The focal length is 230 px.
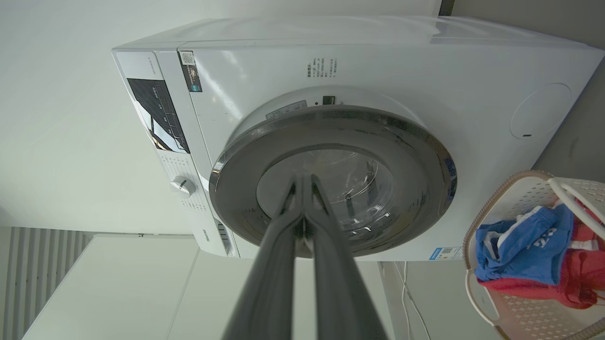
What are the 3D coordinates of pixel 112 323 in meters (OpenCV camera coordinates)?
(-1.192, 0.990, 1.419)

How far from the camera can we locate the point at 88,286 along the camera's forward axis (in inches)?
63.96

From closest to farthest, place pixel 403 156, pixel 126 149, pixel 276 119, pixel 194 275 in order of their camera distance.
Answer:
pixel 276 119
pixel 403 156
pixel 126 149
pixel 194 275

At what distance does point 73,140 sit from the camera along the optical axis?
128.4 centimetres

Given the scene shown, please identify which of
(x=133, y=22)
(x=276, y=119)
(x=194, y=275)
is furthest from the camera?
(x=194, y=275)

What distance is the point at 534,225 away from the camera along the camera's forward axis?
0.387 metres

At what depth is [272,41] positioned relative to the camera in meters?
0.363

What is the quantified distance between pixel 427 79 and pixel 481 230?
31.4cm

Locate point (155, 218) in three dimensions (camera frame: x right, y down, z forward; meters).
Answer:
(-1.082, 0.379, 1.730)

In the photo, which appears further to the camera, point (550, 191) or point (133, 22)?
point (133, 22)

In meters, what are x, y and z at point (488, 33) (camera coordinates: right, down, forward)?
(0.354, -0.255, 0.423)

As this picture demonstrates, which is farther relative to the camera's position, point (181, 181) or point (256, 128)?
point (181, 181)

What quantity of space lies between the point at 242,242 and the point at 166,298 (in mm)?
1311

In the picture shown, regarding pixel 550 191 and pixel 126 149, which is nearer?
pixel 550 191

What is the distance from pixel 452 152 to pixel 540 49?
20.7 cm

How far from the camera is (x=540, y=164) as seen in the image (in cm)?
48.4

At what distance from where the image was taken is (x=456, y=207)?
55.8 cm

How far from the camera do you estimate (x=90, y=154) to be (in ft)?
4.424

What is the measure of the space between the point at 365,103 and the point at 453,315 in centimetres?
87.7

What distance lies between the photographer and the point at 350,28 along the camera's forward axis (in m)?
0.496

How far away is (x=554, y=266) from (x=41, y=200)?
268.9 cm

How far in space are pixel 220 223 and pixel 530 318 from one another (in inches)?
27.96

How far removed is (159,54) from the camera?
0.365m
